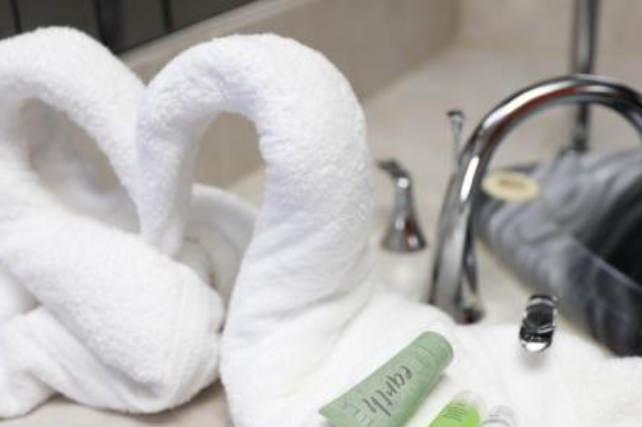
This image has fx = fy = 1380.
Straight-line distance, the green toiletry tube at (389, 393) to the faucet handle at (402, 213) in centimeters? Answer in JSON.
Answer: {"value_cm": 36.4}
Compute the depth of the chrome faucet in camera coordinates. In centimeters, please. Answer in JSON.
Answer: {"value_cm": 90.9}
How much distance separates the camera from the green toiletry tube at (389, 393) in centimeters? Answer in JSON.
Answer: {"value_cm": 76.0}
